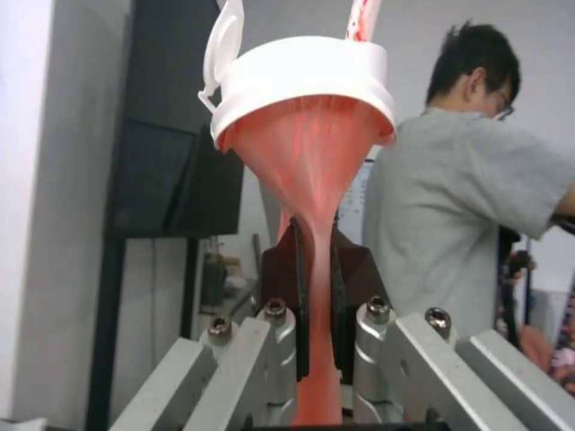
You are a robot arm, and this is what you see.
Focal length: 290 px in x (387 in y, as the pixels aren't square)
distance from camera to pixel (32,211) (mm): 607
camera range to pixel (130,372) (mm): 964
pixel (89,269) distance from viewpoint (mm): 757
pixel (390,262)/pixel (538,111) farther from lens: pixel (538,111)
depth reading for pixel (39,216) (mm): 621
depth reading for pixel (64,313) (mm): 702
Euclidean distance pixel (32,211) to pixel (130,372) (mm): 532
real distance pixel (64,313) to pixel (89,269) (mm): 95
